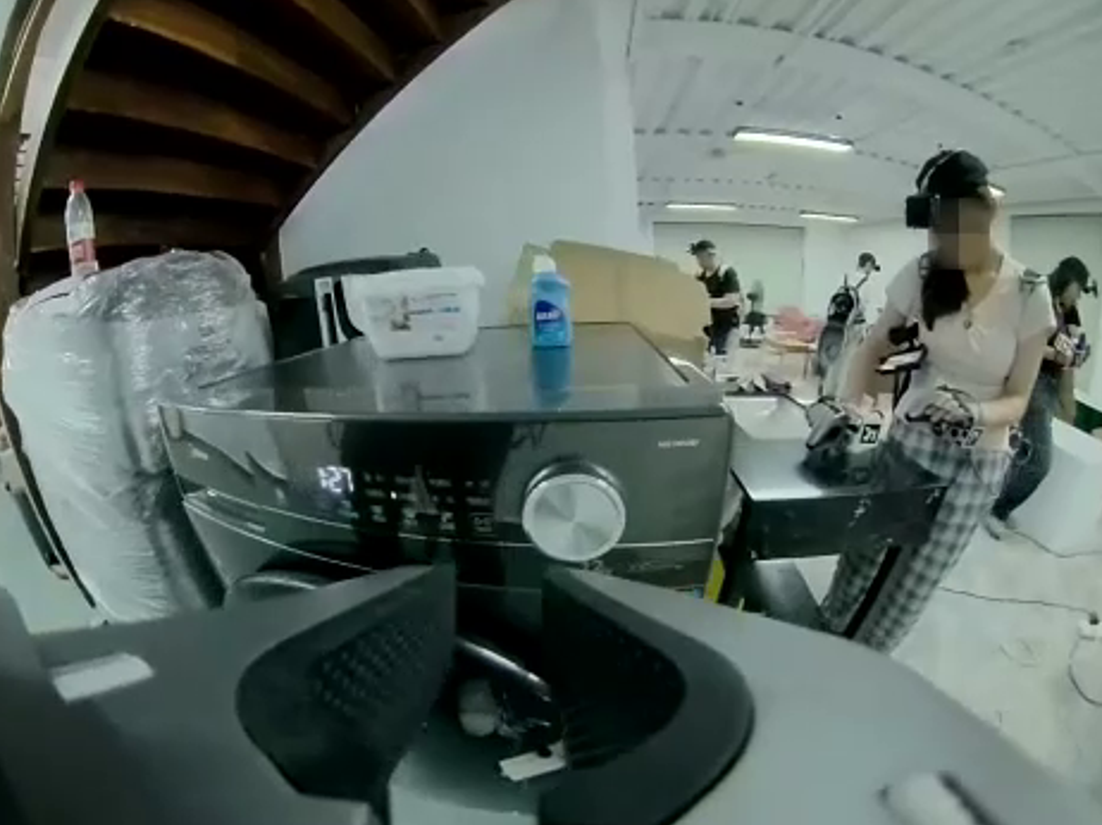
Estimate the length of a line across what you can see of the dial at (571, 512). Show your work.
Real size ≈ 6.3 cm
Opposite edges: (521, 512), (626, 512)
Size in pixels = 626 - 521 = 105 px
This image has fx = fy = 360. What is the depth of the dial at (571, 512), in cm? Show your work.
Depth = focal length × real size / size in pixels = 360 × 6.3 / 105 = 21.6 cm
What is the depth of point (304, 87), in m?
1.048
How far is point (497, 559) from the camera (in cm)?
24.5
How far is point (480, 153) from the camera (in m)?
1.463
